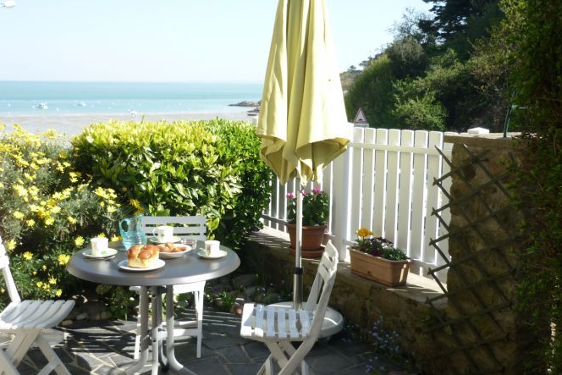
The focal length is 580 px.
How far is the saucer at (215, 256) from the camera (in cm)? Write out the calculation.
Endpoints: (196, 253), (227, 254)
Actual size ≈ 21.3 cm
Size in pixels = √((227 - 196)² + (254 - 253)²) = 31 px
Depth = focal length × actual size / size in pixels = 580 × 21.3 / 31 = 398.5 cm
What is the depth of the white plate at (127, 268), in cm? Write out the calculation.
Endpoints: (116, 265), (165, 264)
Actual size ≈ 30.6 cm
Size in pixels = √((165 - 116)² + (265 - 264)²) = 49 px
Depth = focal length × actual size / size in pixels = 580 × 30.6 / 49 = 362.2 cm
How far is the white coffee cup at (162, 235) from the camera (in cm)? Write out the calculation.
Endpoints: (154, 233), (173, 233)
Actual size ≈ 14.5 cm
Size in pixels = 173 - 154 = 19 px
Depth = focal length × actual size / size in pixels = 580 × 14.5 / 19 = 442.6 cm
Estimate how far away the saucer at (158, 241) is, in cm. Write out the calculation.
Endpoints: (147, 239), (181, 240)
Actual size ≈ 25.9 cm
Size in pixels = √((181 - 147)² + (240 - 239)²) = 34 px
Depth = focal length × actual size / size in pixels = 580 × 25.9 / 34 = 441.8 cm
